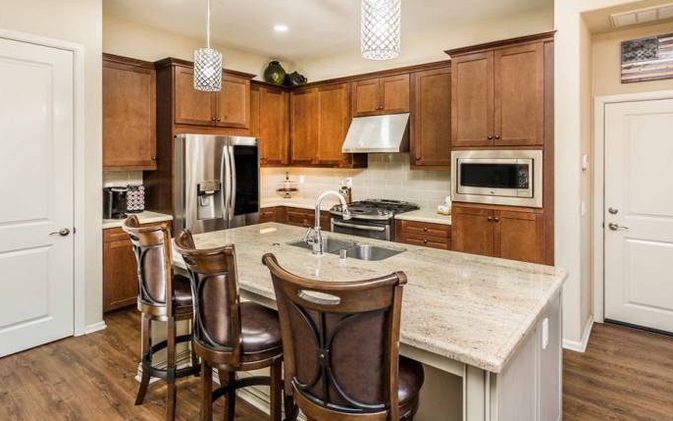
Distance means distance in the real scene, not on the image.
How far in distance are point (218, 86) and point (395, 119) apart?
2.36 meters

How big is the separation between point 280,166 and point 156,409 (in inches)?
143

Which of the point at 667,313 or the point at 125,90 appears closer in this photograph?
the point at 667,313

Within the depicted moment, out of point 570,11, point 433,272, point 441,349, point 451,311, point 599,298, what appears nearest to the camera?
point 441,349

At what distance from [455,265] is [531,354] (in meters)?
0.66

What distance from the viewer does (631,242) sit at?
3596mm

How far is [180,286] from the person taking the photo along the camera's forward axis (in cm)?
247

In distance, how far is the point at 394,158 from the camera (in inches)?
199

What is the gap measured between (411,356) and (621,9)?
310 centimetres

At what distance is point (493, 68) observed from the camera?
11.3 feet

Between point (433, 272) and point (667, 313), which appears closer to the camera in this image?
point (433, 272)

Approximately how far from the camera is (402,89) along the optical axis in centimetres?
450

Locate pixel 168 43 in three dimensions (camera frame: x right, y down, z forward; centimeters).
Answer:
(-191, -190, 465)

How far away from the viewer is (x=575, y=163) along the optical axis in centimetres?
315

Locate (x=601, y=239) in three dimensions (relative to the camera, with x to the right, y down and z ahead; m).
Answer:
(2.45, 0.27, 3.74)

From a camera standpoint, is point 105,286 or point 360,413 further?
point 105,286

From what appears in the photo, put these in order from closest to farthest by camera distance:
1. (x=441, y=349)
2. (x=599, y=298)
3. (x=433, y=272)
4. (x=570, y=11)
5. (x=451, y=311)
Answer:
(x=441, y=349), (x=451, y=311), (x=433, y=272), (x=570, y=11), (x=599, y=298)

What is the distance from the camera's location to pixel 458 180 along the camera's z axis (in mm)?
3750

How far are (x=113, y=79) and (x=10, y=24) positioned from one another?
3.20 ft

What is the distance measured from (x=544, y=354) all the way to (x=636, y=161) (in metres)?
2.62

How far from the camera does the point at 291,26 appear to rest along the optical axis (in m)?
4.41

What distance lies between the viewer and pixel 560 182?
3.23 m

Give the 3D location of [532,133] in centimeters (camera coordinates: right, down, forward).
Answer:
(160, -63, 331)
